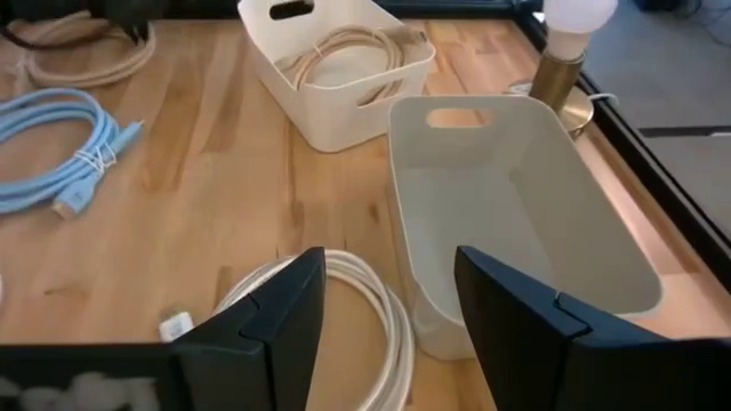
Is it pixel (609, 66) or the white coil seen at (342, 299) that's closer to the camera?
white coil seen at (342, 299)
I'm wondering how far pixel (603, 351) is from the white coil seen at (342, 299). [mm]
231
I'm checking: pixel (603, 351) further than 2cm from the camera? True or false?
true
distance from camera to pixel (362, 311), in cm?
27.0
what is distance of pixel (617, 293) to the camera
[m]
0.235
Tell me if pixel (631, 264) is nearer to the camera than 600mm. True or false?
true
